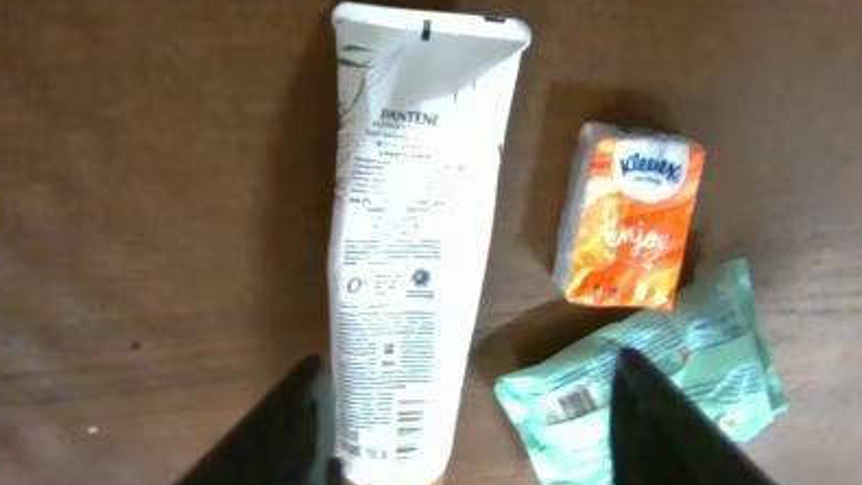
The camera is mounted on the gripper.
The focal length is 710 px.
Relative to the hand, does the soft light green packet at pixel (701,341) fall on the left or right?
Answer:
right
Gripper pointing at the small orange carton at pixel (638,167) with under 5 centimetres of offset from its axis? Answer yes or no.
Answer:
no
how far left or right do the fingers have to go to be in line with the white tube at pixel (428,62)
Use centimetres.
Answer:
1.7 left
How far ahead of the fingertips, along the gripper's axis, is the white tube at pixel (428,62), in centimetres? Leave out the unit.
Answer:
17.7
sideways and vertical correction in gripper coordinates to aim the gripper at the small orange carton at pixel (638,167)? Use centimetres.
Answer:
6.7 right, 6.6 down
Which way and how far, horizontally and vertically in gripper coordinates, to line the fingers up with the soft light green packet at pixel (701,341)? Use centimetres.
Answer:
9.9 right, 14.4 down
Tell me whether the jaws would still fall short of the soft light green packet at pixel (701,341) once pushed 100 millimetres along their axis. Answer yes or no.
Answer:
yes
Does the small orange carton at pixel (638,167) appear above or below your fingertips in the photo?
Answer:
above
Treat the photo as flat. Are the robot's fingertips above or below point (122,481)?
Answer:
above
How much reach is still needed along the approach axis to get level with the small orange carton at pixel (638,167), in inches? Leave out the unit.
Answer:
7.3
